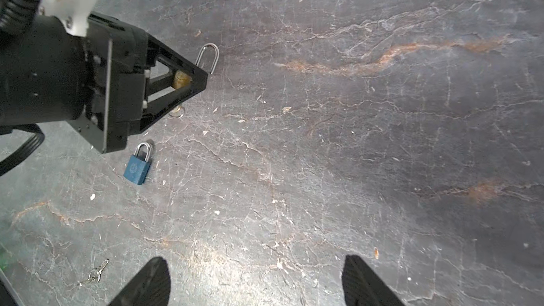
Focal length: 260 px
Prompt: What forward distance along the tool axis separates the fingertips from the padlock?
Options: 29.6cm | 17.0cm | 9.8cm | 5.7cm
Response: 17.0cm

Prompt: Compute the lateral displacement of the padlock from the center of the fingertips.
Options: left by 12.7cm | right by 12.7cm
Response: left by 12.7cm

